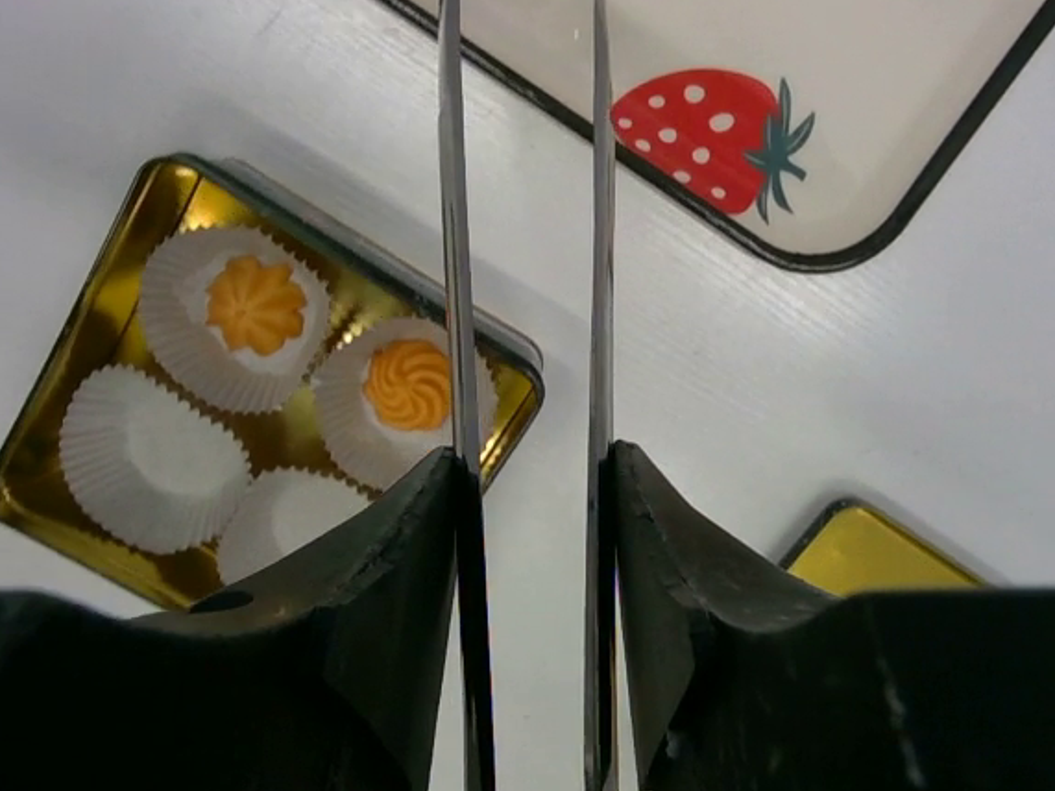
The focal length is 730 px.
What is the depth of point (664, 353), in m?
0.33
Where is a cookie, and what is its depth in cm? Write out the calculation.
Position in the image: (259, 302)
Edges: (206, 301), (302, 309)
Size in the image = √((302 - 206)² + (309 - 301)²) = 96 px
Real size ≈ 4.1 cm
Distance = focal length · real size / size in the image = 730 · 4.1 / 96 = 31.2 cm
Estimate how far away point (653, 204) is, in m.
0.31
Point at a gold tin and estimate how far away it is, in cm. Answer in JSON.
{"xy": [501, 383], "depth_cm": 28.6}
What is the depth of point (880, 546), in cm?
35.2
